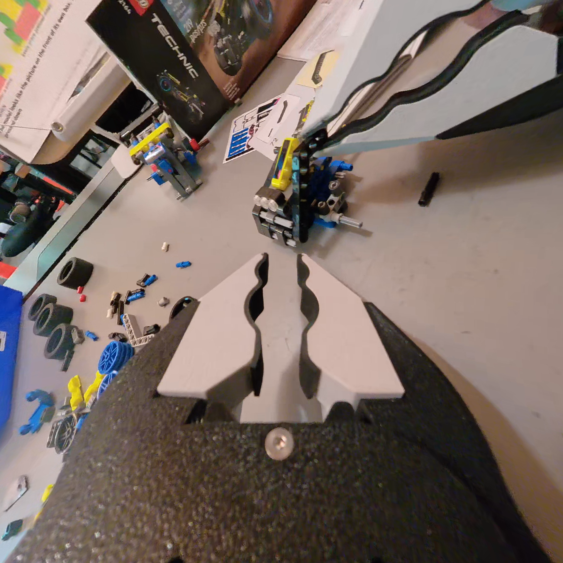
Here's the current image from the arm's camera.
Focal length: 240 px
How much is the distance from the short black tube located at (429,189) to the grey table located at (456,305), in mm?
74

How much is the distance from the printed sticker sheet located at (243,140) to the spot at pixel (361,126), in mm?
201

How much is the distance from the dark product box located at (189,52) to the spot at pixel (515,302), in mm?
379

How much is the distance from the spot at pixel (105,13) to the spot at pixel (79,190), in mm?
626

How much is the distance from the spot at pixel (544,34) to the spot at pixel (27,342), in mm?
585

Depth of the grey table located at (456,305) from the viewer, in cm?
12.3

